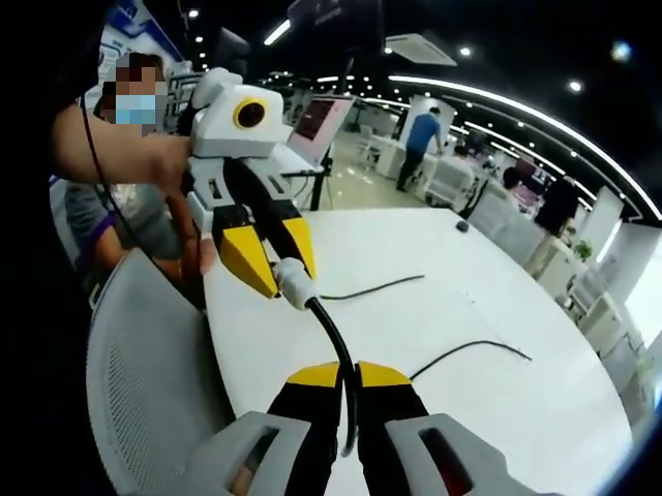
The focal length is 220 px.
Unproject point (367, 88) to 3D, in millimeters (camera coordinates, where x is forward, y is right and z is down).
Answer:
(4934, 783, -4869)

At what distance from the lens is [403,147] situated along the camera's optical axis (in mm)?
3676

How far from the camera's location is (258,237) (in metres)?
0.131

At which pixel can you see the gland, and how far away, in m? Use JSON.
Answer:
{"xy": [292, 282], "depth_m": 0.120}

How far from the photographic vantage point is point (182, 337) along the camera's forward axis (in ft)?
0.866

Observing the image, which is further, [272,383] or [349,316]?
[349,316]

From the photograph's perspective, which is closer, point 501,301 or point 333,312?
point 333,312

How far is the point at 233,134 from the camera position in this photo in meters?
0.131

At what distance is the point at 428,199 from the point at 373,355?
11.360ft

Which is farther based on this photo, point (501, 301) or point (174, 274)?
point (501, 301)

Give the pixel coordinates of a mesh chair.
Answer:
(146,383)

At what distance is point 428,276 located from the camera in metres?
0.568

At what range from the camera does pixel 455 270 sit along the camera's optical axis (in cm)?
63.1

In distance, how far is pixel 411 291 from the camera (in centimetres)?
50.2

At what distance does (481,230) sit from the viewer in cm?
109.6

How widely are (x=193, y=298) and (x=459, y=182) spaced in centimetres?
287.9

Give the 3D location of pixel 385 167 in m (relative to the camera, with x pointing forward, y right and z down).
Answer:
(3.927, 0.862, -1.706)

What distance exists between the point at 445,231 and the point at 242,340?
85.1cm

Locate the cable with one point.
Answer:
[349,397]

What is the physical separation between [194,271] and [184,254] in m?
0.056
